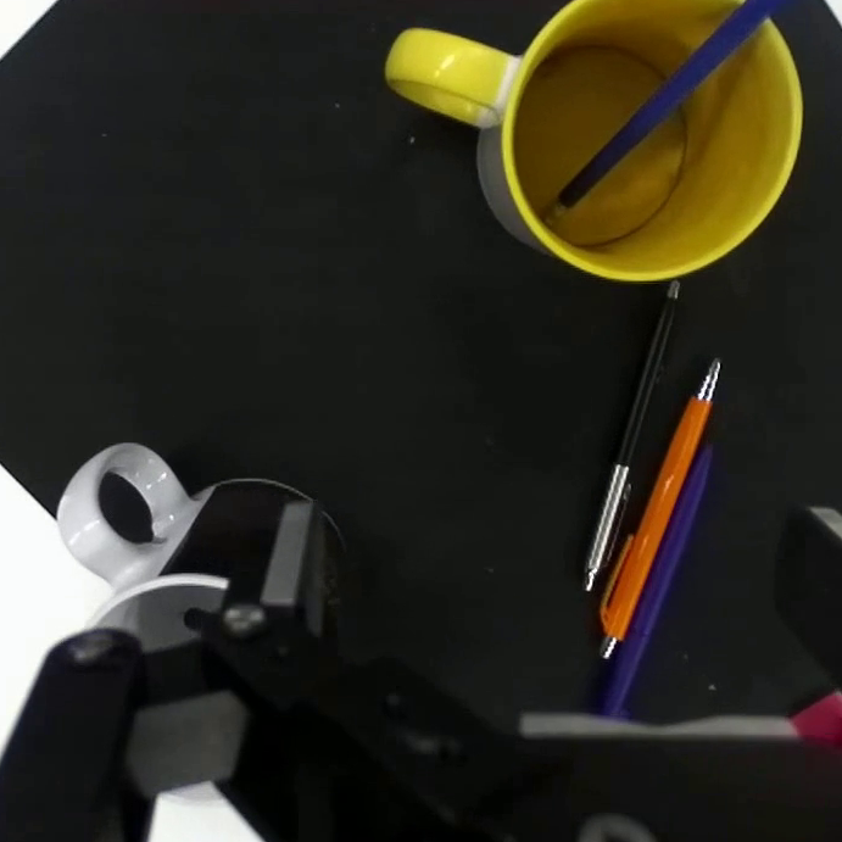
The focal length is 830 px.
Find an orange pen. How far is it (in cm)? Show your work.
Position in the image: (620, 595)
Edge pixels: (600, 651), (713, 361)
Size in the image = √((713 − 600)² + (651 − 361)²) = 311 px
Physical size ≈ 13.7 cm
Distance from the camera = focal length × physical size / size in the image = 830 × 13.7 / 311 = 36.6 cm
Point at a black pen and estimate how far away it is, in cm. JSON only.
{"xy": [615, 497], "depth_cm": 35.2}
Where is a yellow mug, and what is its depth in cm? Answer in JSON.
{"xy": [685, 196], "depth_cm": 30.1}
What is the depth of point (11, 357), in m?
0.35
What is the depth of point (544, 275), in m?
0.34
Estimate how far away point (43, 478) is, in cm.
36.8
